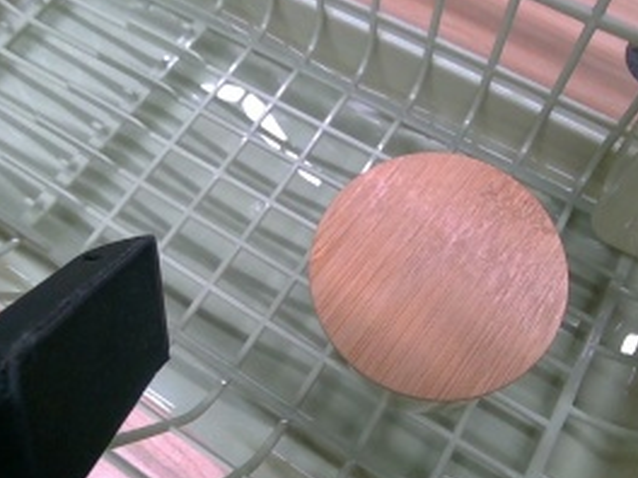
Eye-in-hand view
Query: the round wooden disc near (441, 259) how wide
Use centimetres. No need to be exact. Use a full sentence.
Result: The real width of the round wooden disc near (441, 259) is roughly 7 cm.
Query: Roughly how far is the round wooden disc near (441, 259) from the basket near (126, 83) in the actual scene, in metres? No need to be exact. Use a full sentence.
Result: The 3D distance between the round wooden disc near (441, 259) and the basket near (126, 83) comes to 0.22 m.
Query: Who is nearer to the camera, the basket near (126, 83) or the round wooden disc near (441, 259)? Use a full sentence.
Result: Looking at the basket near (126, 83) and the round wooden disc near (441, 259), the camera sits closer to the round wooden disc.
